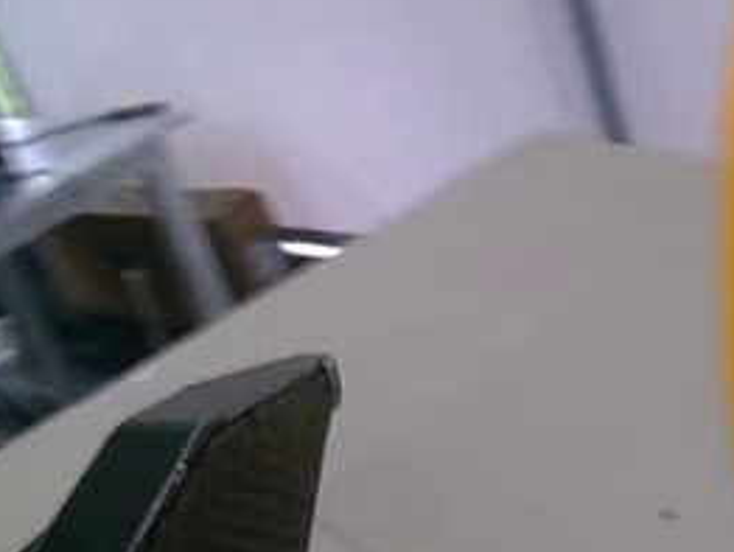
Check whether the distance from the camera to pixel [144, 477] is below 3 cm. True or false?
false

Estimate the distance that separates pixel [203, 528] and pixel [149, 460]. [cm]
~0.6 cm

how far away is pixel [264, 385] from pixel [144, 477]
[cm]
~1.7 cm

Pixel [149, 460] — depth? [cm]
~7.7 cm

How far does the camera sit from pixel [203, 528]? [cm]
~7.5 cm

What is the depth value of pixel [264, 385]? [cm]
~9.0 cm

